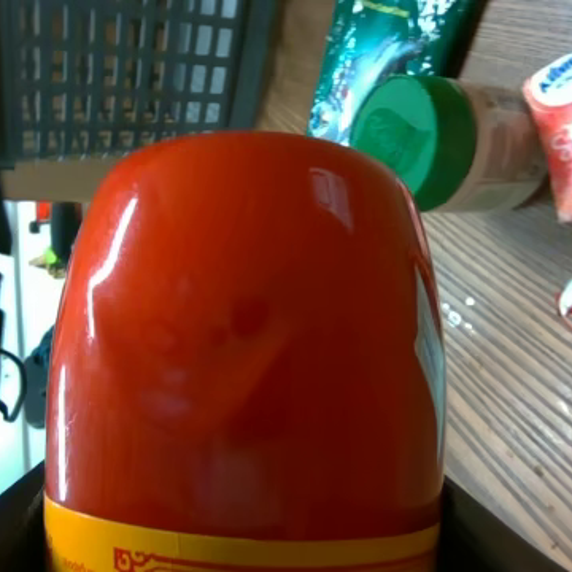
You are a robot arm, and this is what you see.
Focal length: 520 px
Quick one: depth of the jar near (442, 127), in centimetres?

Roughly 22.6 cm from the viewpoint.

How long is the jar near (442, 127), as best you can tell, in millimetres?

around 89 mm

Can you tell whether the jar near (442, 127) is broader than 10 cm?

no

